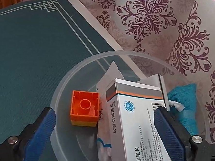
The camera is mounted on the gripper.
In the real world, how wide is the orange brick at [84, 111]? Around 32 mm, I'd say.
Is it the teal cloth pouch at [185, 104] or the white medicine box at [135, 130] that's closer to the camera? The nearer one is the white medicine box.
Range to the patterned curtain at [177, 19]? I'd say 276 mm.
